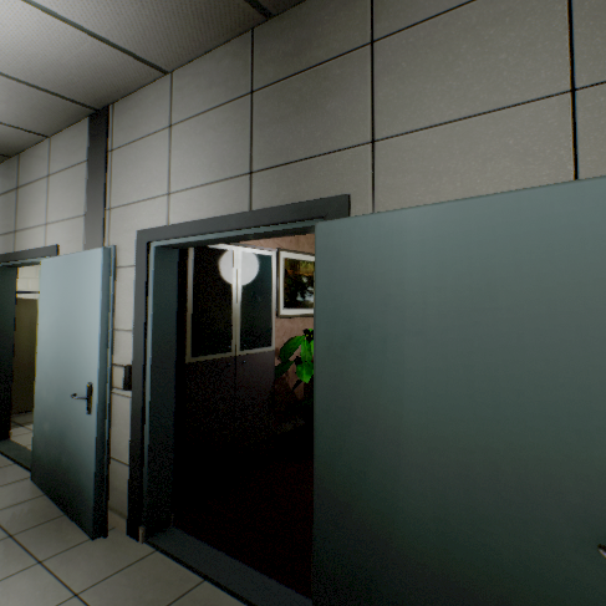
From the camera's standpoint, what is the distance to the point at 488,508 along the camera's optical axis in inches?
53.9

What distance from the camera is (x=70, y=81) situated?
9.83 ft

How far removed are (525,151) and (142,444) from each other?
9.71 feet

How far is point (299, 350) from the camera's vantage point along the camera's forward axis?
5.45 meters

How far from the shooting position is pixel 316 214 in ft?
6.57

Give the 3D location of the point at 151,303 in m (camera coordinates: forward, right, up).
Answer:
(2.96, -1.08, 0.01)

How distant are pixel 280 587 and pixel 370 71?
2838mm

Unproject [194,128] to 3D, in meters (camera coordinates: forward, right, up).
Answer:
(2.67, -0.72, 1.18)

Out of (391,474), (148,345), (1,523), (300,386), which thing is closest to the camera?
(391,474)

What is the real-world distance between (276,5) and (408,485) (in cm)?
247

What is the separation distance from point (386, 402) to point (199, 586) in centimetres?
178

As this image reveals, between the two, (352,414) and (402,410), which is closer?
(402,410)

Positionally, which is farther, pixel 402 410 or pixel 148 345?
pixel 148 345

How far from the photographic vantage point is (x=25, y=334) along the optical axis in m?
5.75

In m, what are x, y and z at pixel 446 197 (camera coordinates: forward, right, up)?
(1.60, 0.60, 0.45)

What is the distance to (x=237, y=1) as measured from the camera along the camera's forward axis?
2089mm

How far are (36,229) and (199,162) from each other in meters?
2.62

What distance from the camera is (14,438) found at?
5212 mm

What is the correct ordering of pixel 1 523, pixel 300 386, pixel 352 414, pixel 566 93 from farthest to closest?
pixel 300 386, pixel 1 523, pixel 352 414, pixel 566 93

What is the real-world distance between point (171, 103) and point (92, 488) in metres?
2.75

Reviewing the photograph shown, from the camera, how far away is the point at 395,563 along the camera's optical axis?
163 centimetres

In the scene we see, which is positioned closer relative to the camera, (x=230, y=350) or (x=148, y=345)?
(x=148, y=345)

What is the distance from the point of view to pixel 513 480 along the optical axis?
131 centimetres
